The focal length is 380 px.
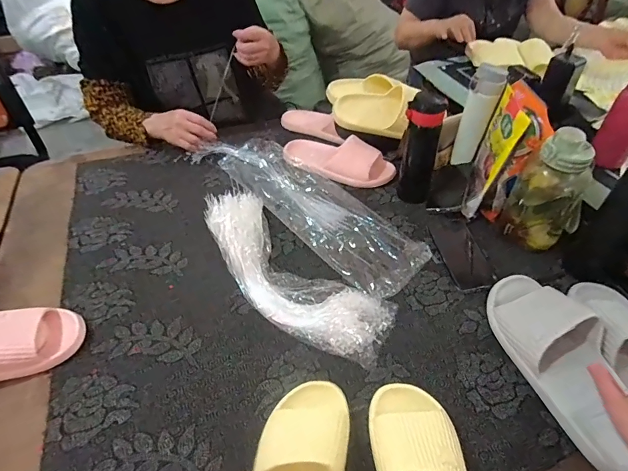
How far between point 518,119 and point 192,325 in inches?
24.26

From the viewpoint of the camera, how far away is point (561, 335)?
18.44 inches

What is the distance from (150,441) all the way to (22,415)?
17.3 cm

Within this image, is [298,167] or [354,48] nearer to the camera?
[298,167]

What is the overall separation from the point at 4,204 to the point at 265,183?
0.52m

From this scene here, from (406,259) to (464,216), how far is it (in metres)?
0.17

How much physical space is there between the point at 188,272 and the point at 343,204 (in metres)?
0.32

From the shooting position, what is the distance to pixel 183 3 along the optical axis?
34.97 inches

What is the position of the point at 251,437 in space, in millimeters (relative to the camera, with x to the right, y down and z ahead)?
(-75, 249, 472)

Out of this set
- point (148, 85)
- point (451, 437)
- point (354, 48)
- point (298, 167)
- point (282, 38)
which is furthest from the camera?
point (354, 48)

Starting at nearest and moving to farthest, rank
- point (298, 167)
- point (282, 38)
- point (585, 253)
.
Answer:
point (585, 253) → point (298, 167) → point (282, 38)

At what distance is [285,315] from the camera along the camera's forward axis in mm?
559

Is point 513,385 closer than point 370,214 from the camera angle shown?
Yes

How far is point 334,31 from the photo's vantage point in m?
2.00

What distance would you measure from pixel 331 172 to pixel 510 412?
1.839ft

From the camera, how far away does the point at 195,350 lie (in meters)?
0.56

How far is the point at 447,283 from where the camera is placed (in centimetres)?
61.6

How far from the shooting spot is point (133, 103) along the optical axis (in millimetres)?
966

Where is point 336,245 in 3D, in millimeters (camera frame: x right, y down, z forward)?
(42, 19, 682)

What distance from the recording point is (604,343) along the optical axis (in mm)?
473

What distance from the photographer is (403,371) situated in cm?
51.7

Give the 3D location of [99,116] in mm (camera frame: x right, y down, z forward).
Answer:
(-510, -286, 960)
